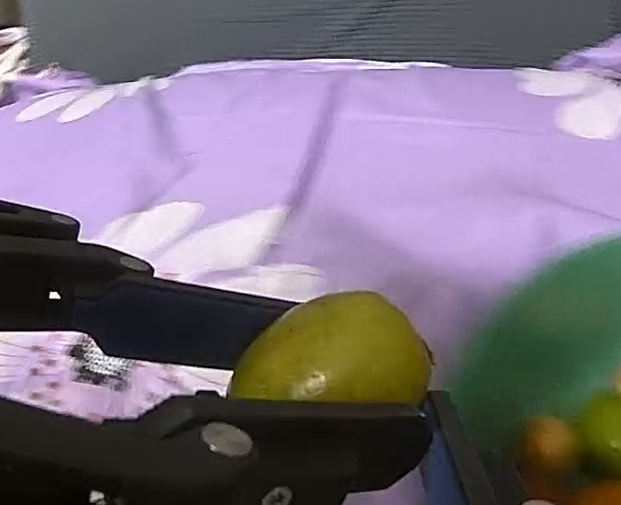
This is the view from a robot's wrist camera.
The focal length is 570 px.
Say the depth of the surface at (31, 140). 21.2 in
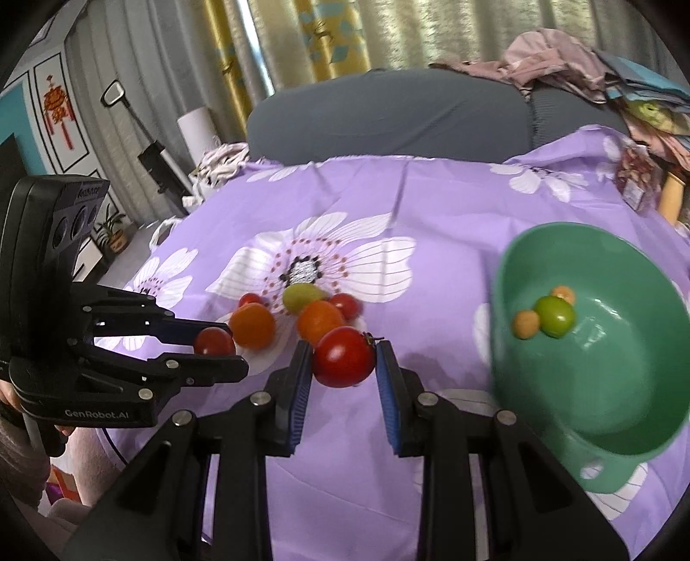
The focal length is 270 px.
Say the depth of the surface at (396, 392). 3.2 in
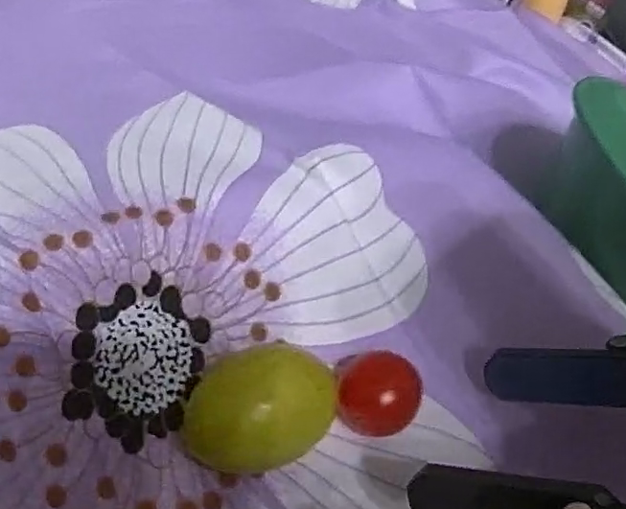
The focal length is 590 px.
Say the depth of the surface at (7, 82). 10.0 in
